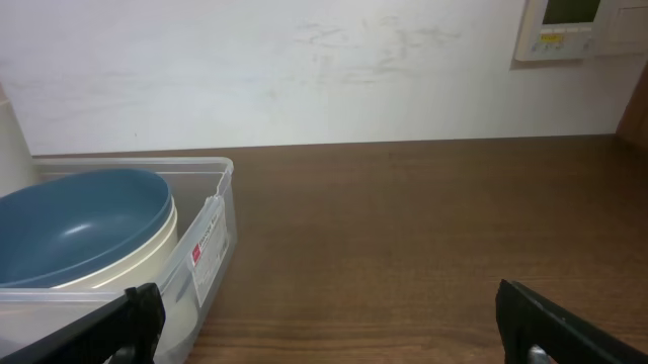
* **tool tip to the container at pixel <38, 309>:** 0.202 meters.
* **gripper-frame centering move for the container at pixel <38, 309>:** Left by 0.170 meters and down by 0.081 meters.
